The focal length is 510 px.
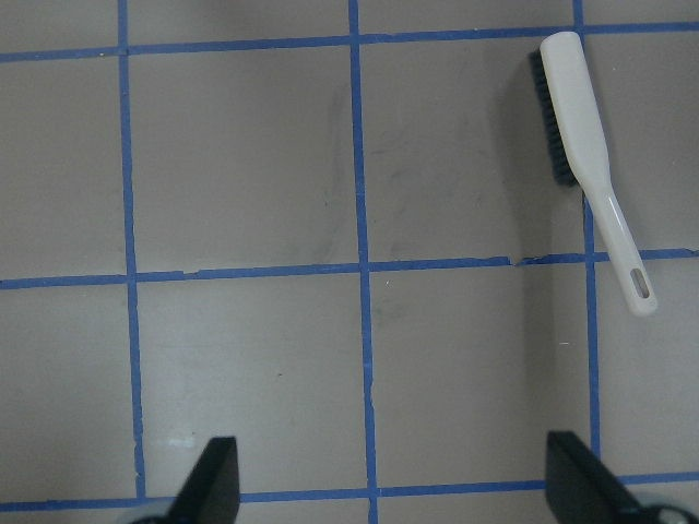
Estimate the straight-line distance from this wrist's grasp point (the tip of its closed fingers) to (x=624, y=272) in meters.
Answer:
0.38

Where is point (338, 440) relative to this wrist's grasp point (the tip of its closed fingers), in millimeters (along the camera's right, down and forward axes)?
(-26, 128, 373)

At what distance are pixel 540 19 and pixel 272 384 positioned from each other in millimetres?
471

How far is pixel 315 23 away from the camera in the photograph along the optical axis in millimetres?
523

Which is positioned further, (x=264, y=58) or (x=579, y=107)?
(x=264, y=58)

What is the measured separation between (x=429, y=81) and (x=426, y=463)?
400 millimetres

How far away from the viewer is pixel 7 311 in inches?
20.82

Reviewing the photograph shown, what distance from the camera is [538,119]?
1.726ft

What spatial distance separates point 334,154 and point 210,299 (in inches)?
7.84

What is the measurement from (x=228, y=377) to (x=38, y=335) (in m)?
0.20

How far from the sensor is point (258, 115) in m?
0.53

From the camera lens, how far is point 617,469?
0.54 meters

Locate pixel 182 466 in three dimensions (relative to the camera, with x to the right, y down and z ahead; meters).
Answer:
(-0.177, 0.214, 0.534)

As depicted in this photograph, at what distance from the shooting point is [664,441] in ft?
1.75

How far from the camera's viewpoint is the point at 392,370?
53.2 centimetres

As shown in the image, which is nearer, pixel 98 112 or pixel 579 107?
pixel 579 107

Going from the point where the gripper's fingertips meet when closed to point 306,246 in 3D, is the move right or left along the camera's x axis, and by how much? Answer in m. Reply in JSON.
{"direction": "left", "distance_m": 0.059}

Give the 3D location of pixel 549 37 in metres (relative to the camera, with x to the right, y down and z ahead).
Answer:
(0.188, -0.214, 0.478)

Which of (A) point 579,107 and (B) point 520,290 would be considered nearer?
(A) point 579,107

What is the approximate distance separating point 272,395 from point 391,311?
0.501ft

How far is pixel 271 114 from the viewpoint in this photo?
1.723 ft

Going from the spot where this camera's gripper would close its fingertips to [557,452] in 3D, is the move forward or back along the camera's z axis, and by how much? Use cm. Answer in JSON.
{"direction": "back", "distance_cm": 2.3}

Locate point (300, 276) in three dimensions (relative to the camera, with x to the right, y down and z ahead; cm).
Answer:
(-5.2, 1.4, 52.9)

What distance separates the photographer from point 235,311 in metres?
0.53

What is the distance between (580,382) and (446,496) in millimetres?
185
